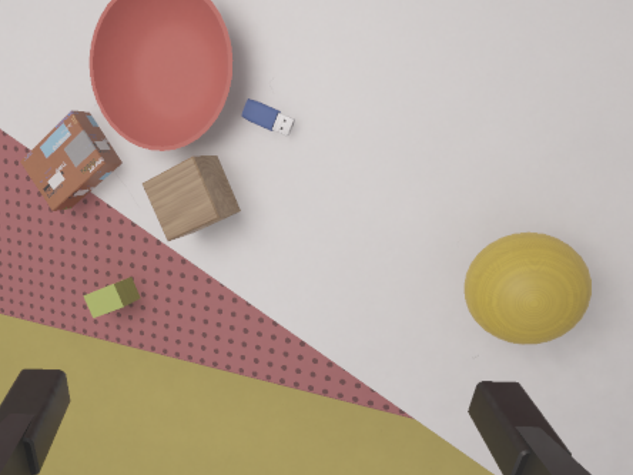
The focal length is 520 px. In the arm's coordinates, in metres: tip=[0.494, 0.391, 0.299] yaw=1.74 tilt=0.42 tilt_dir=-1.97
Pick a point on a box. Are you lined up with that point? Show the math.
Box: at (70, 160)
Where the gripper would land: (380, 232)
Error right in the picture: about -0.238 m
Error up in the picture: about 0.039 m
Picture right, in the arm's axes = (cos(yaw), sin(yaw)) = (cos(1.74), sin(1.74)) = (-0.168, 0.986)
Picture up, in the arm's axes = (-sin(yaw), cos(yaw)) = (-0.986, -0.168)
Move = error right * picture right + error up * picture up = -0.238 * (-0.168, 0.986) + 0.039 * (-0.986, -0.168) = (0.002, -0.241) m
New position = tip + move = (0.494, 0.391) + (0.002, -0.241) = (0.496, 0.150) m
Distance to move = sqrt(0.002^2 + (-0.241)^2) = 0.241 m
Lined up (within 0.02 m)? 0.241 >= 0.02, so no
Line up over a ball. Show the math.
Ball: at (528, 288)
Where the gripper would land: (380, 232)
Error right in the picture: about 0.085 m
Error up in the picture: about -0.013 m
Picture right, in the arm's axes = (cos(yaw), sin(yaw)) = (cos(1.74), sin(1.74)) = (-0.168, 0.986)
Picture up, in the arm's axes = (-sin(yaw), cos(yaw)) = (-0.986, -0.168)
Move = error right * picture right + error up * picture up = 0.085 * (-0.168, 0.986) + (-0.013) * (-0.986, -0.168) = (-0.001, 0.086) m
New position = tip + move = (0.494, 0.391) + (-0.001, 0.086) = (0.493, 0.477) m
Distance to move = sqrt((-0.001)^2 + 0.086^2) = 0.086 m
Lined up before moving (within 0.02 m)? 0.086 >= 0.02, so no
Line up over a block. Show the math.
Block: at (191, 196)
Where the gripper would land: (380, 232)
Error right in the picture: about -0.124 m
Error up in the picture: about 0.020 m
Picture right, in the arm's axes = (cos(yaw), sin(yaw)) = (cos(1.74), sin(1.74)) = (-0.168, 0.986)
Picture up, in the arm's axes = (-sin(yaw), cos(yaw)) = (-0.986, -0.168)
Move = error right * picture right + error up * picture up = -0.124 * (-0.168, 0.986) + 0.020 * (-0.986, -0.168) = (0.001, -0.126) m
New position = tip + move = (0.494, 0.391) + (0.001, -0.126) = (0.495, 0.265) m
Distance to move = sqrt(0.001^2 + (-0.126)^2) = 0.126 m
Lined up before moving (within 0.02 m)? 0.126 >= 0.02, so no
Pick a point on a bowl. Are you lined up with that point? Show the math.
Bowl: at (160, 63)
Where the gripper would land: (380, 232)
Error right in the picture: about -0.170 m
Error up in the picture: about 0.109 m
Picture right, in the arm's axes = (cos(yaw), sin(yaw)) = (cos(1.74), sin(1.74)) = (-0.168, 0.986)
Picture up, in the arm's axes = (-sin(yaw), cos(yaw)) = (-0.986, -0.168)
Move = error right * picture right + error up * picture up = -0.170 * (-0.168, 0.986) + 0.109 * (-0.986, -0.168) = (-0.079, -0.186) m
New position = tip + move = (0.494, 0.391) + (-0.079, -0.186) = (0.415, 0.205) m
Distance to move = sqrt((-0.079)^2 + (-0.186)^2) = 0.202 m
Lined up (within 0.02 m)? 0.202 >= 0.02, so no
